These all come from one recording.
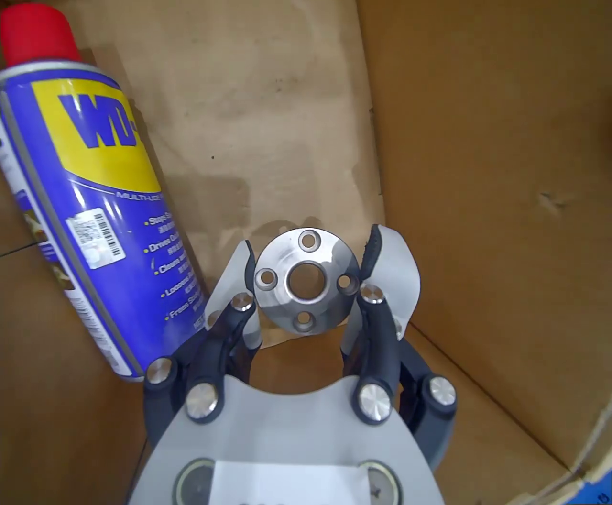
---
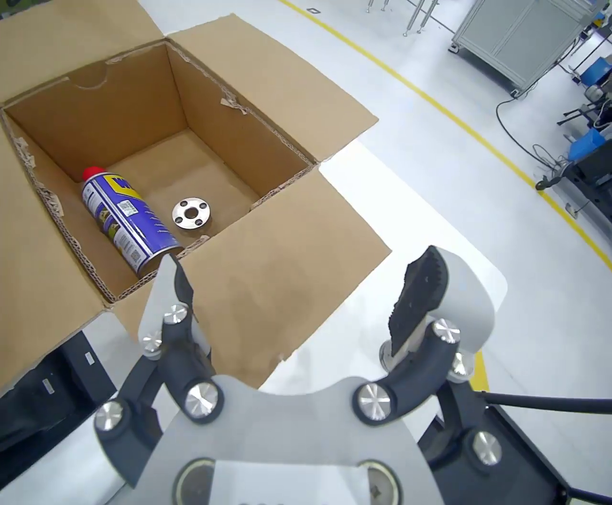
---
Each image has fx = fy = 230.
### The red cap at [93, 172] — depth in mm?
approx. 316 mm

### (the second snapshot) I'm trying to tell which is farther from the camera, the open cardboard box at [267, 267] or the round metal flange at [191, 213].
the round metal flange

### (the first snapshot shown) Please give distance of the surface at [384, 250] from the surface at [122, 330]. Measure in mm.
approx. 136 mm

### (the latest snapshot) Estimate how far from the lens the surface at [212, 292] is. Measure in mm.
approx. 188 mm

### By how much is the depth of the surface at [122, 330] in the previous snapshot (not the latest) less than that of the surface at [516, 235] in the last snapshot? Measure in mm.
1290 mm

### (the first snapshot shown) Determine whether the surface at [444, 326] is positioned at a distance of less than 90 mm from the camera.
no

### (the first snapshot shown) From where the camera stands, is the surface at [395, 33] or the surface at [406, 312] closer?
the surface at [406, 312]

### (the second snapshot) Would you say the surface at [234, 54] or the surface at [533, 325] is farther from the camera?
the surface at [533, 325]

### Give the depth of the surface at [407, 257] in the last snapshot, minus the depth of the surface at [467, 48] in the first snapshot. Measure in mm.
325 mm

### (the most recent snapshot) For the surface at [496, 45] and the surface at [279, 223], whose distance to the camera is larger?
the surface at [496, 45]

